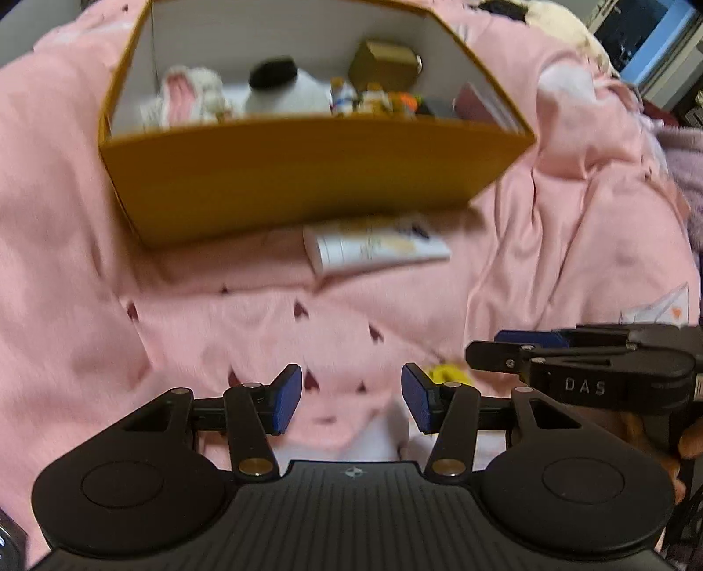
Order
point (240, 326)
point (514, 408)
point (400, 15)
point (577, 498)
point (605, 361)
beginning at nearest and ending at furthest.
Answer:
point (577, 498) → point (514, 408) → point (605, 361) → point (240, 326) → point (400, 15)

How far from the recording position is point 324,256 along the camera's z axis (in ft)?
0.712

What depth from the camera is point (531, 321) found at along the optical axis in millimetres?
246

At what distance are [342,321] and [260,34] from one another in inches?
11.53

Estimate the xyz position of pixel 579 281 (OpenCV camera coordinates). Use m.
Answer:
(0.198, -0.010, 0.239)

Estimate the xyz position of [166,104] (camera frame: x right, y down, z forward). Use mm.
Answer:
(-120, -120, 158)

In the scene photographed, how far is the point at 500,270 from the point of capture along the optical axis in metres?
0.267

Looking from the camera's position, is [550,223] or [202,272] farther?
[550,223]

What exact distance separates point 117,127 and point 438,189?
23.4 centimetres

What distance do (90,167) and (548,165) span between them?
428 millimetres

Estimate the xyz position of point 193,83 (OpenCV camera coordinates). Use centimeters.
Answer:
(-10.3, -13.3, 15.9)

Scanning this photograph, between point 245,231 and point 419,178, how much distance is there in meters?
0.131

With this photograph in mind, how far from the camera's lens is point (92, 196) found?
13.7 cm

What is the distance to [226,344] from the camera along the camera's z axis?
188mm

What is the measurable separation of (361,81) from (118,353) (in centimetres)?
34.3

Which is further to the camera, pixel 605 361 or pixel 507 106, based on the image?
pixel 507 106

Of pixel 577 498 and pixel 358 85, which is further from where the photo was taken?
pixel 358 85

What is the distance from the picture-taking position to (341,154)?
0.576 feet

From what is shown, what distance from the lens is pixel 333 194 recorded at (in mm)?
213

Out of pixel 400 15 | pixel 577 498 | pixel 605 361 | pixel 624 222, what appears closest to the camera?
pixel 577 498

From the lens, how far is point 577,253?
0.814 ft

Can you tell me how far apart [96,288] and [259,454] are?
0.148 metres

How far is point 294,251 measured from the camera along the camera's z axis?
9.14 inches
